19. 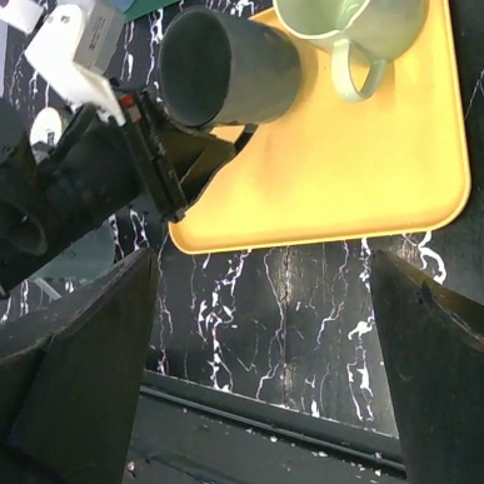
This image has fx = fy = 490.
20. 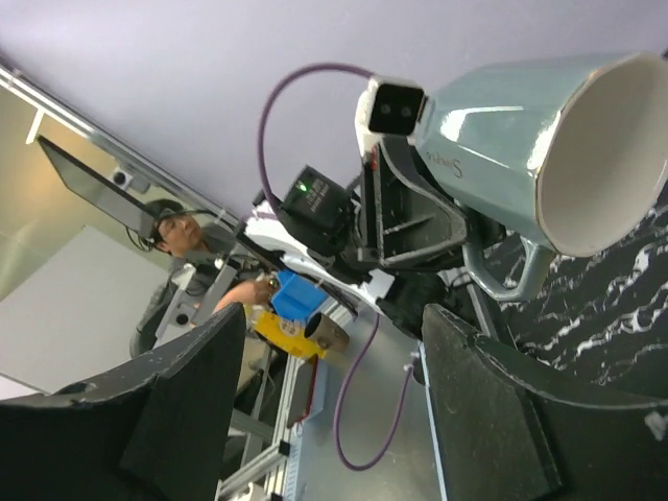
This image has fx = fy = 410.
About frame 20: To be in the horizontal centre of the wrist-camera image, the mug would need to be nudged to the left.
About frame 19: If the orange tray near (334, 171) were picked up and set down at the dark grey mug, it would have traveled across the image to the left.
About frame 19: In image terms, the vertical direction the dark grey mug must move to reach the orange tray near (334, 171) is down.
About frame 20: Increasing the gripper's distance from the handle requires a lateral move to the left.
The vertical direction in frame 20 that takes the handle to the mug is up.
